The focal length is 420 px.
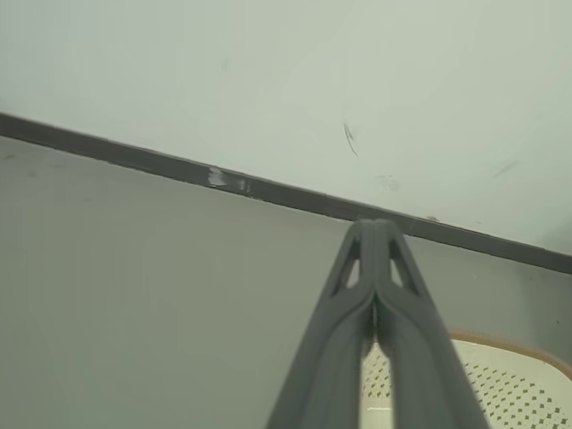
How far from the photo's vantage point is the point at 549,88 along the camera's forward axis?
0.497 metres

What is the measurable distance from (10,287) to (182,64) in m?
0.354

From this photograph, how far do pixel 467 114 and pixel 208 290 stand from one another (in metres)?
0.442

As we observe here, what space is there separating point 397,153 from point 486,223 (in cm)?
22.0

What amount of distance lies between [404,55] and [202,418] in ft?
1.633

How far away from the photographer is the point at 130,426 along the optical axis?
49.9cm

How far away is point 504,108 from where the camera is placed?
53.5 centimetres

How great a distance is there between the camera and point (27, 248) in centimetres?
63.3

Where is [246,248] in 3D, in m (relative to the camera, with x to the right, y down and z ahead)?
(-0.057, 0.051, 0.677)

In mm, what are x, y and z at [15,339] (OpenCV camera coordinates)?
(-303, 141, 550)

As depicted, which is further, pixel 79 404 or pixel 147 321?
pixel 147 321

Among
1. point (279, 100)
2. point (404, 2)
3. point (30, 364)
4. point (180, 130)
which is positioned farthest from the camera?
point (180, 130)

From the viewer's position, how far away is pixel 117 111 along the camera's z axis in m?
0.691

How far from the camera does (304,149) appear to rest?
0.665 metres

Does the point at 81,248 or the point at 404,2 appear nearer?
the point at 404,2

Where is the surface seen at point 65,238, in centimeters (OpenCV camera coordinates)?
(-30.0, 3.1, 65.1)

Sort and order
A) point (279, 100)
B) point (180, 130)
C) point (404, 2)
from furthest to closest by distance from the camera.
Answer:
point (180, 130), point (279, 100), point (404, 2)

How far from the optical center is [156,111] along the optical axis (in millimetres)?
674

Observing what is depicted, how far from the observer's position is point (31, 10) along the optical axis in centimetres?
60.0

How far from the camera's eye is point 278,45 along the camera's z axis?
552 mm

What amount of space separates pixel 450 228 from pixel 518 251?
0.145 meters

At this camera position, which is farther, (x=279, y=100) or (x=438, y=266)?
(x=438, y=266)

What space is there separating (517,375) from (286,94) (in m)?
0.475
